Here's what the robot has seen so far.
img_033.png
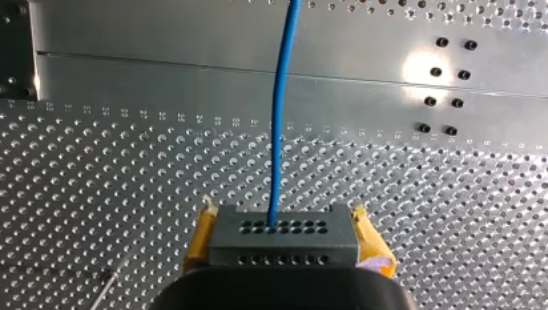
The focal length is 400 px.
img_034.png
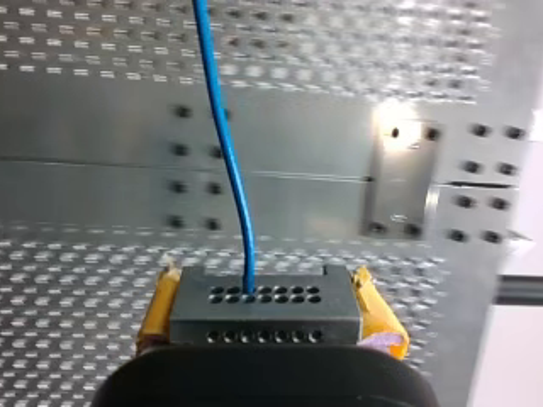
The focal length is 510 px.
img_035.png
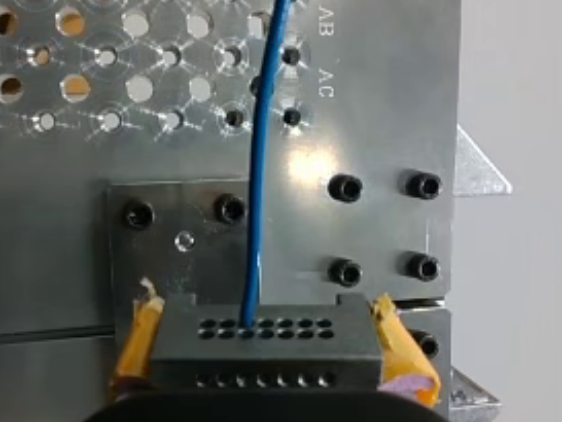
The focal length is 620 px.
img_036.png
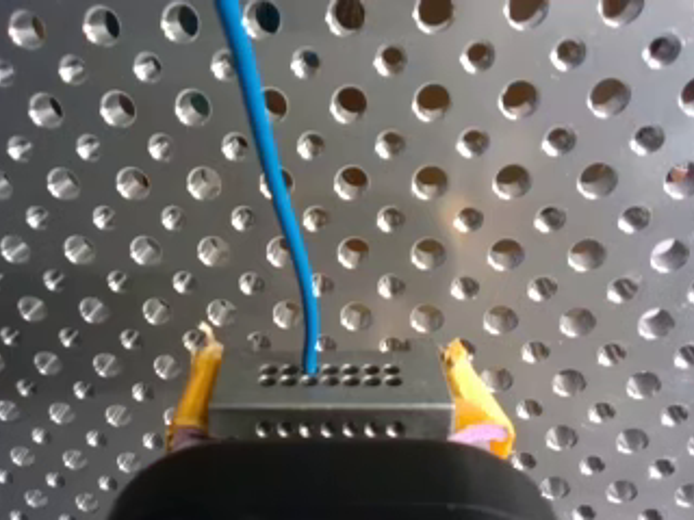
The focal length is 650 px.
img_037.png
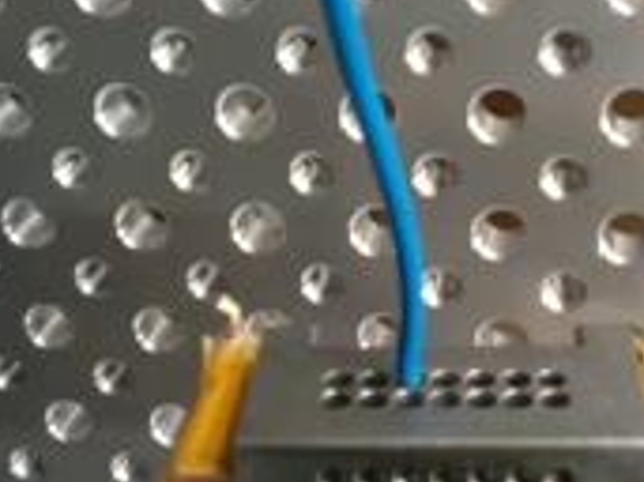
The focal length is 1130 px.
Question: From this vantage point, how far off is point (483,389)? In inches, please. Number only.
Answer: 4.6

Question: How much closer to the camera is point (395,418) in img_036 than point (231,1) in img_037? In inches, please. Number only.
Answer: 2.6

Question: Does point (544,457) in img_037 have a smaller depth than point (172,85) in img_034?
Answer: Yes

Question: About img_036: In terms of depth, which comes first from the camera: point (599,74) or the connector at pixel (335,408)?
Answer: connector at pixel (335,408)

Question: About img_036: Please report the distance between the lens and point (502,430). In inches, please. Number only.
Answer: 4.6

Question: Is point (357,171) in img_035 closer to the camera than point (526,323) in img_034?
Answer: Yes

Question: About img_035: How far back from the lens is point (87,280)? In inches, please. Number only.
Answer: 8.0

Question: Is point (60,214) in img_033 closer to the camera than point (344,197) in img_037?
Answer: No

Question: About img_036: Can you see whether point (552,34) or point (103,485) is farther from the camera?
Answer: point (103,485)

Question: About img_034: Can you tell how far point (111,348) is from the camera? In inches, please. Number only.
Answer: 17.4

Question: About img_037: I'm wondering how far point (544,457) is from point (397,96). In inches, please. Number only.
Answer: 3.1

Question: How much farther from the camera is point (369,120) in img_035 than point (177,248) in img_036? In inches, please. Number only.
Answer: 1.4

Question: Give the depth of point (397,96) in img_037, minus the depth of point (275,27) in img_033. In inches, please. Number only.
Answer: -9.4

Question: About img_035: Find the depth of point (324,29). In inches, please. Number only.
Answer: 8.3

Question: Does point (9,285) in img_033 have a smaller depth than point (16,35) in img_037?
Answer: No

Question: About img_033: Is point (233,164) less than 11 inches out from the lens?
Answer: No

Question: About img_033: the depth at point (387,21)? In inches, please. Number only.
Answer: 16.2

